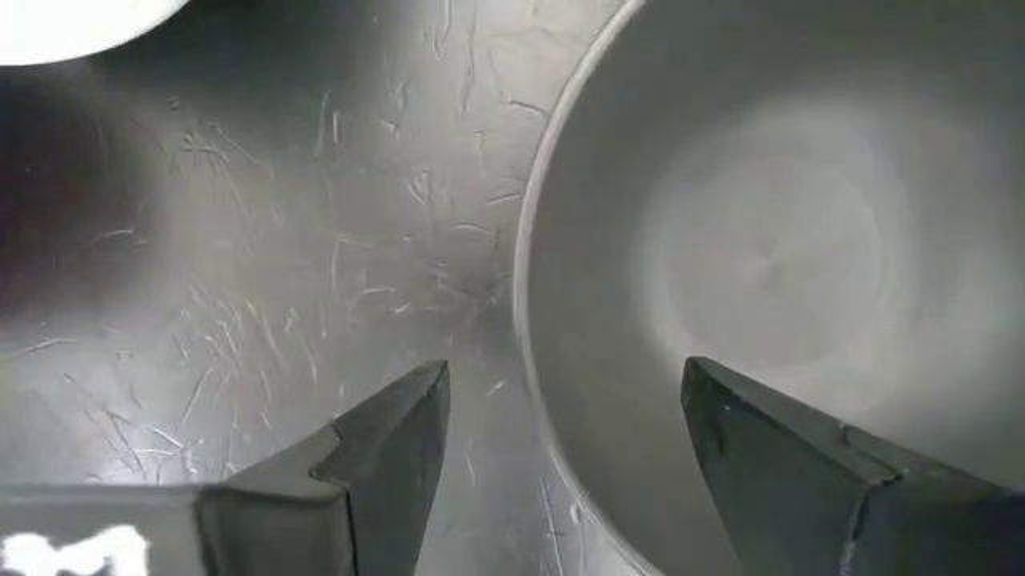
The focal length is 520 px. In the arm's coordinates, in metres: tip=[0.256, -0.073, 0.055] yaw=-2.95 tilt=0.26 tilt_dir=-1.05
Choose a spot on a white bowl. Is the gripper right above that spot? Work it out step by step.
White bowl: at (76, 37)
Going straight down, the gripper lands at: (563, 326)
Offset right in the picture ≈ -0.111 m
Offset up in the picture ≈ 0.073 m
Picture right, in the arm's axes = (cos(yaw), sin(yaw)) = (cos(-2.95), sin(-2.95)) = (-0.982, -0.190)
Picture up, in the arm's axes = (-sin(yaw), cos(yaw)) = (0.190, -0.982)
Move = offset right × picture right + offset up × picture up = -0.111 × (-0.982, -0.190) + 0.073 × (0.190, -0.982) = (0.123, -0.051) m
Goal = tip + move = (0.256, -0.073) + (0.123, -0.051) = (0.379, -0.124) m
Distance to move = √(0.123² + (-0.051)²) = 0.133 m
Lined up (within 0.02 m)? 0.133 ≥ 0.02, so no
